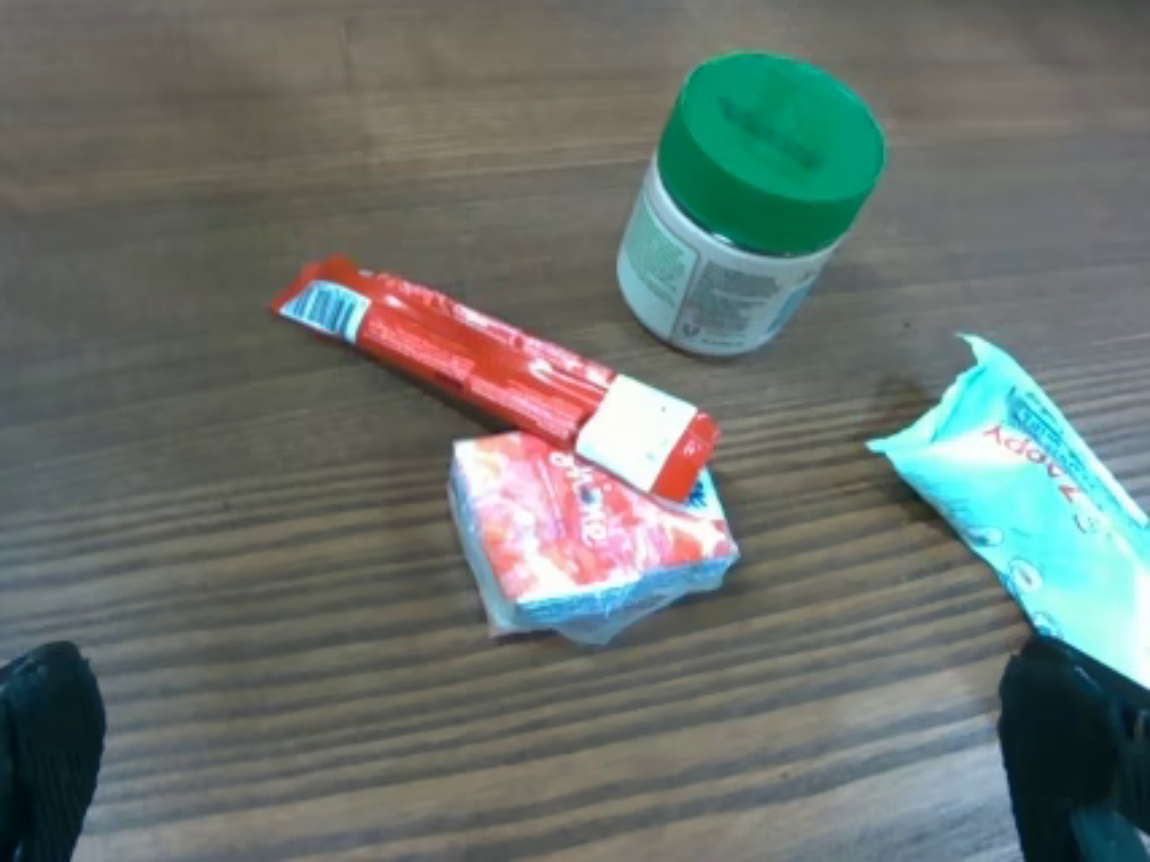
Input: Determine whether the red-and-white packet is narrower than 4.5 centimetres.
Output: yes
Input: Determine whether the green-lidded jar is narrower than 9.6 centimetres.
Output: yes
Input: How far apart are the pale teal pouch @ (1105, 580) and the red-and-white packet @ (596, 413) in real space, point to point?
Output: around 17.0 centimetres
